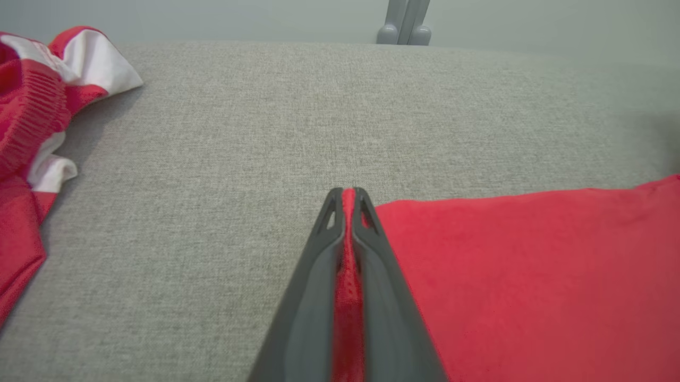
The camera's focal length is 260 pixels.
hey which is further back, the surface at <244, 94> or the surface at <181, 287>
Options: the surface at <244, 94> | the surface at <181, 287>
the surface at <244, 94>
What's the range from the camera to the surface at <290, 225>?
Options: 26 cm | 3 cm | 6 cm | 13 cm
13 cm
How much distance separates the camera from the surface at <595, 150>?
Options: 17 cm | 9 cm | 33 cm
17 cm
